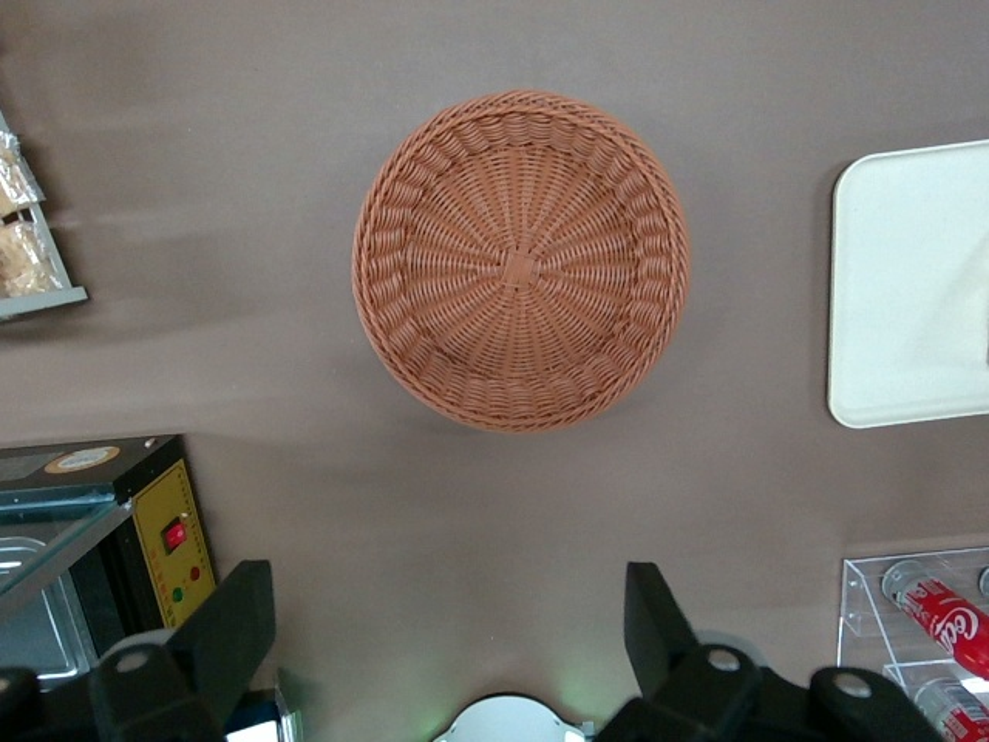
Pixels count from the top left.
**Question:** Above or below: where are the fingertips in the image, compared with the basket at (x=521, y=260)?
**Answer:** Below.

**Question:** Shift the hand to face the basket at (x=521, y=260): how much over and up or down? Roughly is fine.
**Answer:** Right: 4 centimetres and up: 10 centimetres.

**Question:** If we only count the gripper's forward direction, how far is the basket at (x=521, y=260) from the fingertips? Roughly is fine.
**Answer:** 42 centimetres.

